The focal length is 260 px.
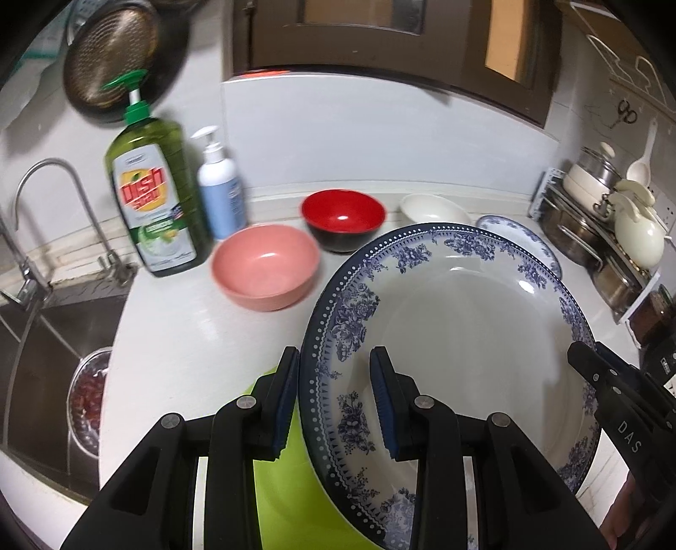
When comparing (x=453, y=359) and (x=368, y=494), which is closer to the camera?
(x=368, y=494)

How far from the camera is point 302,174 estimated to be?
39.3cm

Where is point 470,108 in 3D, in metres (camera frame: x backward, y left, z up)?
(-0.339, -0.245, 0.323)

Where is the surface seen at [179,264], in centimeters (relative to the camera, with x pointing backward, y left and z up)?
(-32.2, 22.2, 3.3)

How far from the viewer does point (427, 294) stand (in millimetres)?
159

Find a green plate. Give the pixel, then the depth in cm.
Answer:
(279, 478), 17.3 cm

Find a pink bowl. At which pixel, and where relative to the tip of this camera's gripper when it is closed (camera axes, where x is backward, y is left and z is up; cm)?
(265,273), offset (-19.5, 8.9, 5.3)

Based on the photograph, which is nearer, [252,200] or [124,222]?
[124,222]

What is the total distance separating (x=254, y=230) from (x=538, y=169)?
67.8cm

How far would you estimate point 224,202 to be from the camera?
322 mm

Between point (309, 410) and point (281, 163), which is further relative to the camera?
point (281, 163)

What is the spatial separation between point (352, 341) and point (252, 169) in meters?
0.349

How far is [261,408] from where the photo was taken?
7.5 centimetres

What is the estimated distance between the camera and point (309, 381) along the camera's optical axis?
108mm

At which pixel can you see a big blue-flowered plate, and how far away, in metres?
(456, 322), 0.151 metres

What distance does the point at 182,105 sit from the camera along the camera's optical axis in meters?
0.253

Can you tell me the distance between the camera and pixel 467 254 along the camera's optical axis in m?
0.171

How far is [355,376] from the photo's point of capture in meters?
0.120

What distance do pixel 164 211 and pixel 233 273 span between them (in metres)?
0.122

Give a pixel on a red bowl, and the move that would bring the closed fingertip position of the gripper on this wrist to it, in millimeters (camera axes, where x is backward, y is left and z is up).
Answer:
[342,218], offset (-265, -12, 142)

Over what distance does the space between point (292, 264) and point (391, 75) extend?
33.4cm
